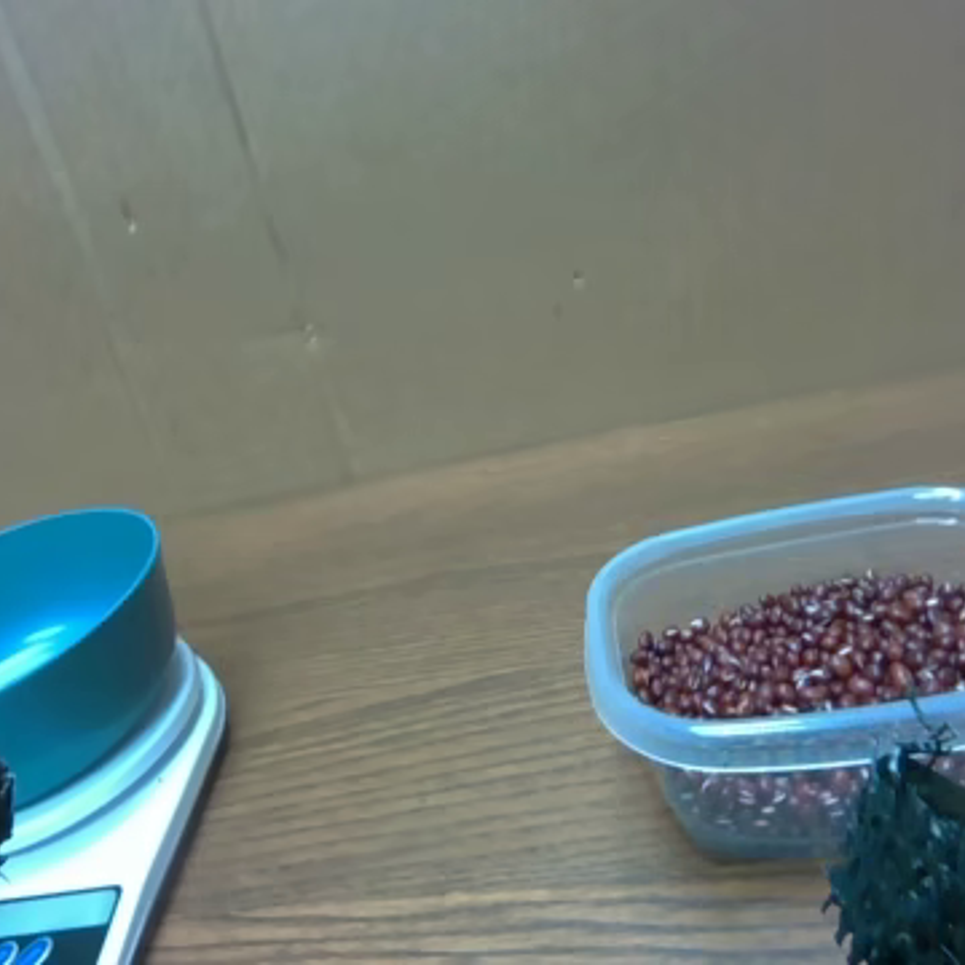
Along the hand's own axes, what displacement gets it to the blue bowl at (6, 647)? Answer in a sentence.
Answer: You'd move 22.4 cm to the left, 19.3 cm down and 29.6 cm forward.
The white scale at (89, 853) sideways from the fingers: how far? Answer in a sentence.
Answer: To line the gripper up with the white scale, it needs to move 13.9 cm to the left.
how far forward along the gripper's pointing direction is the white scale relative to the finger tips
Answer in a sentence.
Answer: For the fingertips to be even with the white scale, the arm must advance 17.7 cm.
